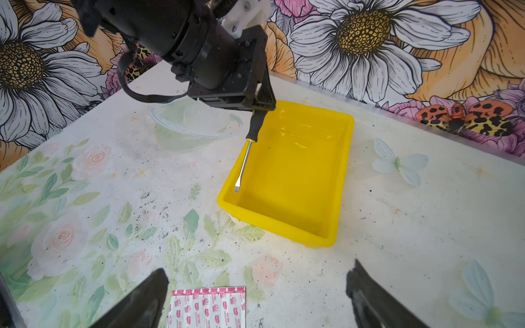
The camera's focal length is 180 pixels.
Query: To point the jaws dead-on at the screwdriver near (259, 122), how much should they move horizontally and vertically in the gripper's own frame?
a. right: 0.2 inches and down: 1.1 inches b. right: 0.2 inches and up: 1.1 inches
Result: b
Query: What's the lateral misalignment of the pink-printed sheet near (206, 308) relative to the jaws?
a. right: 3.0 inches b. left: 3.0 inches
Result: b
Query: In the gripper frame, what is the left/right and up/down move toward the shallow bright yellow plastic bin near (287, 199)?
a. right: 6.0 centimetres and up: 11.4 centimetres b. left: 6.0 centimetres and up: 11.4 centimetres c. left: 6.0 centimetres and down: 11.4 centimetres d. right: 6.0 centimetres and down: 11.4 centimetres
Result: d
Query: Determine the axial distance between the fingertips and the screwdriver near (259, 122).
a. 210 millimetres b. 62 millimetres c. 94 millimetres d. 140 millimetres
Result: a
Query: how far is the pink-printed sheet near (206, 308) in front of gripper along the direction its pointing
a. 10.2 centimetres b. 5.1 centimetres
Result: a
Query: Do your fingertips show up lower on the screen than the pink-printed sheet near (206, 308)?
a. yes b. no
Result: b
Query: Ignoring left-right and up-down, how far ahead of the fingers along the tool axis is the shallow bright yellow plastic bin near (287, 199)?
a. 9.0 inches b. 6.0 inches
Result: a
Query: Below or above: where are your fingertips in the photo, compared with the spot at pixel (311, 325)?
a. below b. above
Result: b
